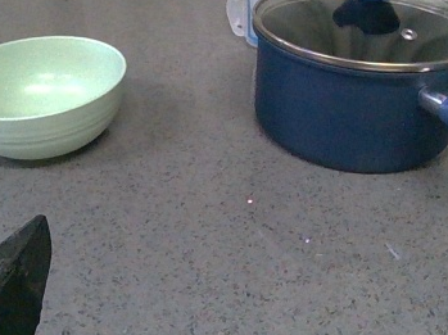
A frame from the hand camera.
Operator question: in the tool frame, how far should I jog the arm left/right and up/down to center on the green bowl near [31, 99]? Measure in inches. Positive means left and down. 6.4, 5.5
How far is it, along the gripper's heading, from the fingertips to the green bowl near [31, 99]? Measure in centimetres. 31.2
